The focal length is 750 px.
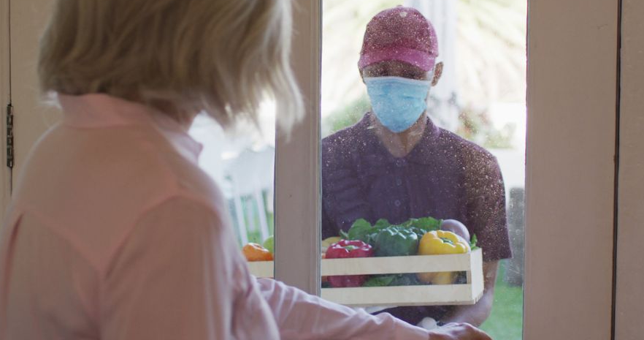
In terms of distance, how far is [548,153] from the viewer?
125cm

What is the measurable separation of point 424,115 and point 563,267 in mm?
341

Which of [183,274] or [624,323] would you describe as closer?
[183,274]

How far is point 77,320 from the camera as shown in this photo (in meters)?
0.65

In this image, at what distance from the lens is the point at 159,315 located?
0.59 m

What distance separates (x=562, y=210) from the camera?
124 centimetres

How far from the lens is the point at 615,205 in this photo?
123 cm

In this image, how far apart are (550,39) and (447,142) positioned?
0.24 metres

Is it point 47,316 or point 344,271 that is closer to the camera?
point 47,316

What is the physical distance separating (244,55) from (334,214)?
697 mm

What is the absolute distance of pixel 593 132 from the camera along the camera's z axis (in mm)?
1227

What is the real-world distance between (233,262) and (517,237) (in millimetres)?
746

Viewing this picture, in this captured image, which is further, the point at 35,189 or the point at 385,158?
the point at 385,158

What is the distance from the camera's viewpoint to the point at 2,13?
1.50 meters

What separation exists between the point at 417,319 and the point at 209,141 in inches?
20.0

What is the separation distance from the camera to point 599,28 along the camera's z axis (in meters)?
1.21

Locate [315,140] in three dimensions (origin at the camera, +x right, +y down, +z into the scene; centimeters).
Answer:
(-1, -5, 136)

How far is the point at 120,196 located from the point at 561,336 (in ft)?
2.90

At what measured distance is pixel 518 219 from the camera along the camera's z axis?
1.29 metres

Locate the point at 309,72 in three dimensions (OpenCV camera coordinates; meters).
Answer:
(-0.02, -0.17, 1.35)

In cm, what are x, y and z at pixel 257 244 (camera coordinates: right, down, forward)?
(-12, 14, 141)
